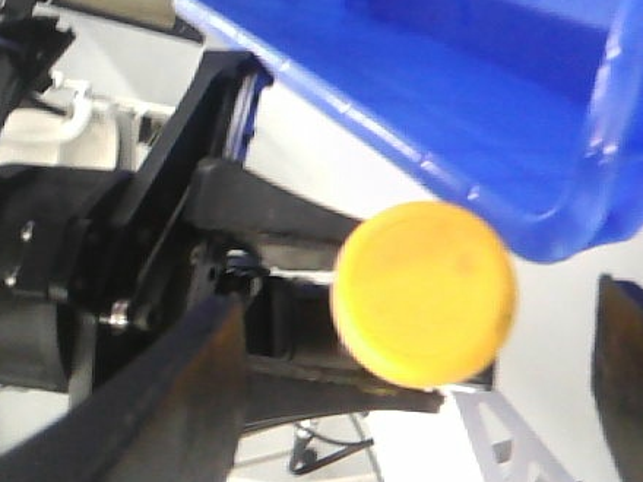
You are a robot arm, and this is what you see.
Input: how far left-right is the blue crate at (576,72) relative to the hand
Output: Right by 9.4 cm.
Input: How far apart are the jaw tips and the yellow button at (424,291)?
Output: ~3.8 cm.
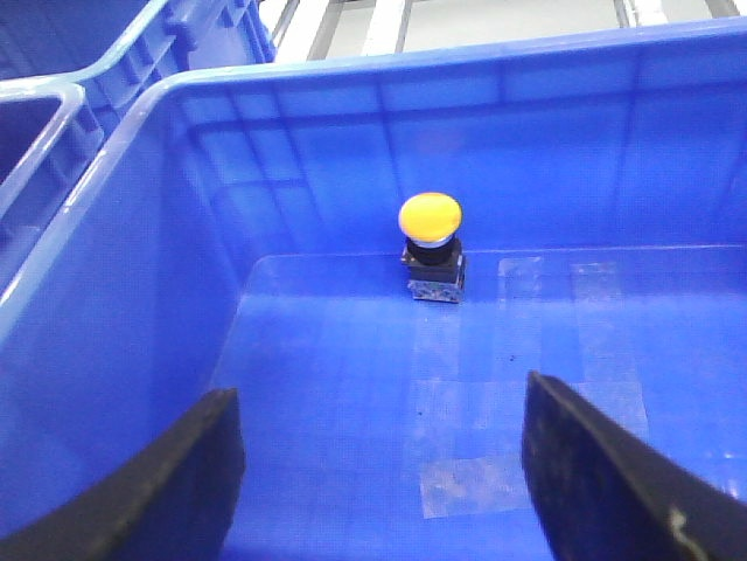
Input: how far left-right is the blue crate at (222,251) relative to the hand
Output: Left by 11.3 cm.
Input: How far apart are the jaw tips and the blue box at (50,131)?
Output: ~32.2 cm.
